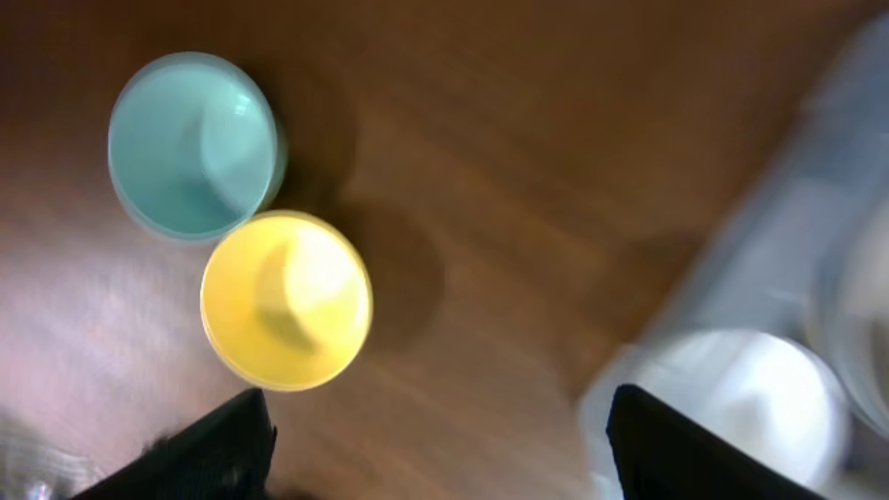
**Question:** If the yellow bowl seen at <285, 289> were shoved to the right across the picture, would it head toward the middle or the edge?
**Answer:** the middle

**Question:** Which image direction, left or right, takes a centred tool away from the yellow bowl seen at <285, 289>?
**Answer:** right

